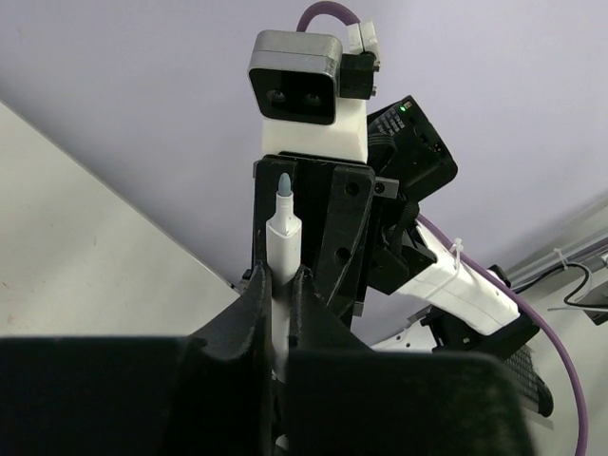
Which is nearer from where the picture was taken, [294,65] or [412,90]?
[294,65]

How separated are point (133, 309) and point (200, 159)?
0.975 ft

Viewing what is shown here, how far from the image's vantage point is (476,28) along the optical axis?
0.571m

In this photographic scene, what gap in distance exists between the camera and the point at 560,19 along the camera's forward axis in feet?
1.832

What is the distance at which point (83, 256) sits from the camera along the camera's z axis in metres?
0.569

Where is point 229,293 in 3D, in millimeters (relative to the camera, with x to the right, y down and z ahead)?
(-154, 131, 781)

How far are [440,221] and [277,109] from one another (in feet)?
2.053

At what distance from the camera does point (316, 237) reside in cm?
20.6

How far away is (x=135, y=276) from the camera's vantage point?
622 millimetres

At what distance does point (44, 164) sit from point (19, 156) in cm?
3.5

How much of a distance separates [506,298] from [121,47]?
688mm

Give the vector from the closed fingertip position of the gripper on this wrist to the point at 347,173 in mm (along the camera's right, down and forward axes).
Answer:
(28, -46, 35)

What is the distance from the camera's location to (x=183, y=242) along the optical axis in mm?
807

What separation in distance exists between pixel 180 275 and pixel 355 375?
714mm

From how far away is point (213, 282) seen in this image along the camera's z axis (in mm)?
760

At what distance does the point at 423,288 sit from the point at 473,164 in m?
0.408

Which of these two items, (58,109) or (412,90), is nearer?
(412,90)

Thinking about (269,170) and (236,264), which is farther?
(236,264)

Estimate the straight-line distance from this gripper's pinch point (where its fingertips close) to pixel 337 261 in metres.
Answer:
0.045

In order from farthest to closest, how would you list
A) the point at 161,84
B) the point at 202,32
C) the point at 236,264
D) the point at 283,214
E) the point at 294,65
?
the point at 236,264 → the point at 161,84 → the point at 202,32 → the point at 294,65 → the point at 283,214

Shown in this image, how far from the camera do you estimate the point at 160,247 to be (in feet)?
2.314

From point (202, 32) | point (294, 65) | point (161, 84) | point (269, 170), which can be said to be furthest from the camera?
point (161, 84)

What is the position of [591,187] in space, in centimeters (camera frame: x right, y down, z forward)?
(54.4, -8.1, 69.2)

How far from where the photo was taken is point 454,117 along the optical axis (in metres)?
0.641

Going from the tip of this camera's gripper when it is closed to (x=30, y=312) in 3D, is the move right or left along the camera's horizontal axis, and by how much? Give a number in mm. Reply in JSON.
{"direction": "left", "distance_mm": 340}

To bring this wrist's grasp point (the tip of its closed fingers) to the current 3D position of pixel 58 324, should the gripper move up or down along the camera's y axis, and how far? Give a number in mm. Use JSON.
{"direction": "down", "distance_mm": 106}

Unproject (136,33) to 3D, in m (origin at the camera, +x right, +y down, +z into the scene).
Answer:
(-0.272, -0.322, 0.602)
